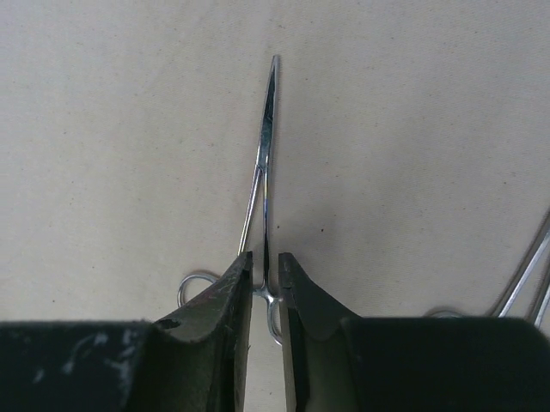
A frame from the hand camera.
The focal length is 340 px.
**Which is more close to camera, point (97, 164) or point (366, 99)?
1) point (97, 164) 2) point (366, 99)**
2) point (366, 99)

**How far would I have to move to get from point (366, 99) to point (494, 163) in a straight line?
1) 5 cm 2) 11 cm 3) 23 cm**
1) 5 cm

**Find the distance between point (5, 225) and the camera.
1) 17 cm 2) 8 cm 3) 35 cm**
1) 17 cm

**Compute the depth of point (527, 278) in camera coordinates.
1) 21 cm 2) 34 cm 3) 8 cm 4) 13 cm**
4) 13 cm

**what's the real distance point (5, 225) to point (527, 278)
1) 24 cm 2) 7 cm 3) 45 cm 4) 13 cm**
1) 24 cm

